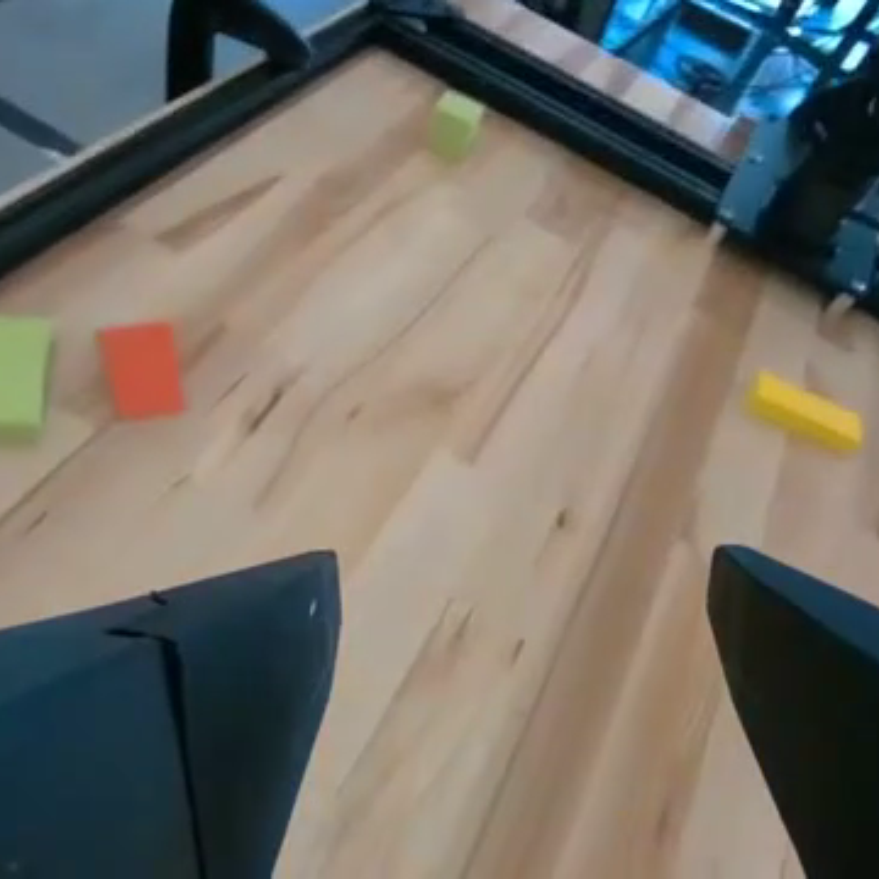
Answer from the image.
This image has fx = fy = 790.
teleop here, will the red block at pixel column 135, row 345 fit between the pads at 1.5 cm open?
No.
what is distance of the red block at pixel column 135, row 345 to the camera
Round it.
38 cm.
